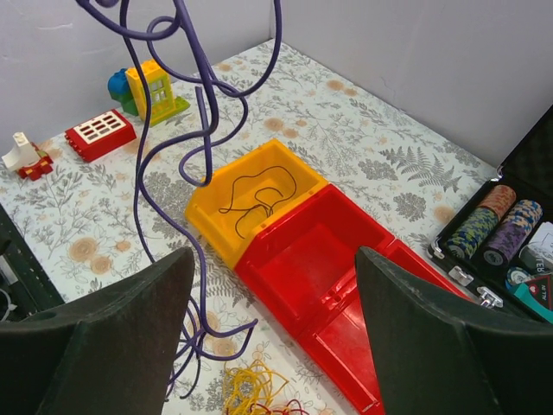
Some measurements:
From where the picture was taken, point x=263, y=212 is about 54.2 centimeters away.
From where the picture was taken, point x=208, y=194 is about 49.5 centimeters away.
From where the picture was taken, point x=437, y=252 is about 49.2 centimeters away.
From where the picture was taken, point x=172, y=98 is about 65.0 centimeters away.
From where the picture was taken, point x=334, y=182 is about 59.9 centimeters away.
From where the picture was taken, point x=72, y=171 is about 57.8 centimeters away.
